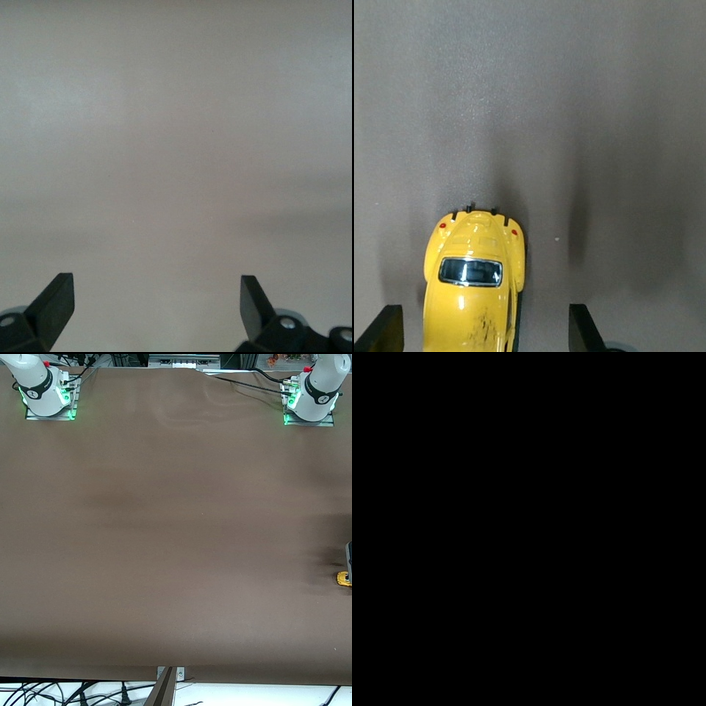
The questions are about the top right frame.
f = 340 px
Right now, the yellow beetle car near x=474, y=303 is 34 mm from the gripper tips.
